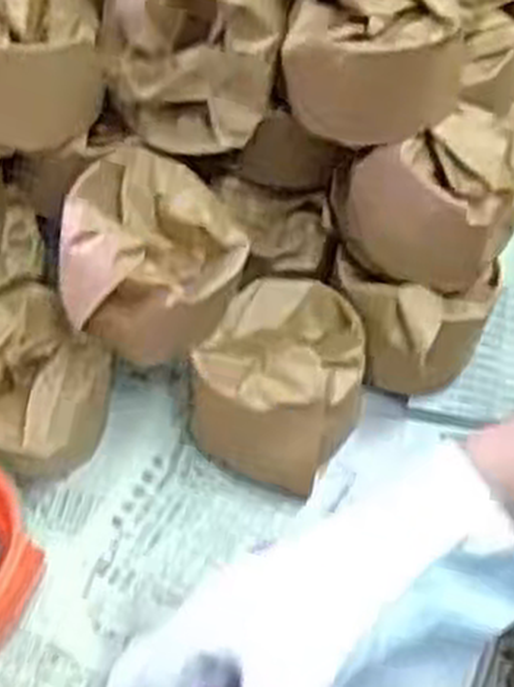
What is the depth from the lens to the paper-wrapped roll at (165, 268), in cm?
47.3
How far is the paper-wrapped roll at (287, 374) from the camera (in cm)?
50.8
